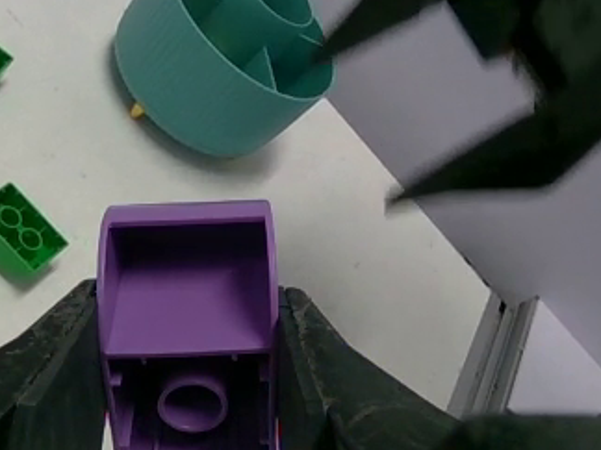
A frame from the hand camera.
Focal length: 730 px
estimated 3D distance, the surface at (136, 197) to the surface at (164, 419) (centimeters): 35.1
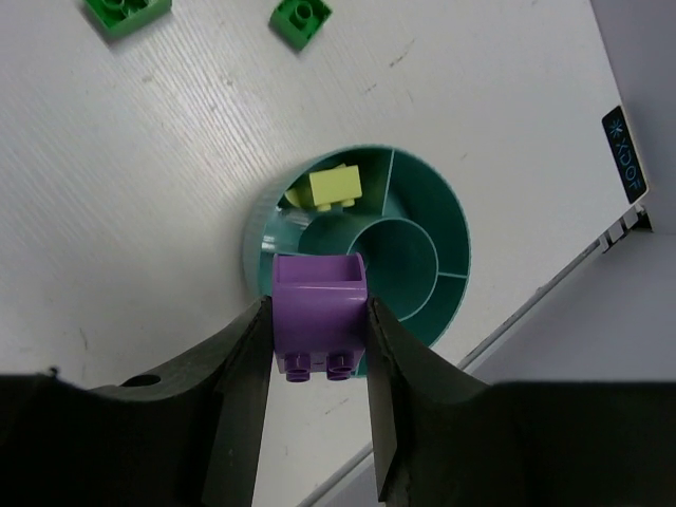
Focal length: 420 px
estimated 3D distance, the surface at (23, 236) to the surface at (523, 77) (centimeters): 44.0
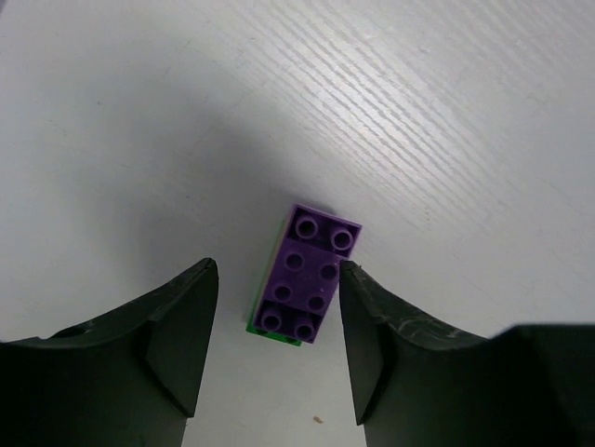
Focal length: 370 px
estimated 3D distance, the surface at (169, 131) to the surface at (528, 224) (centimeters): 19.0
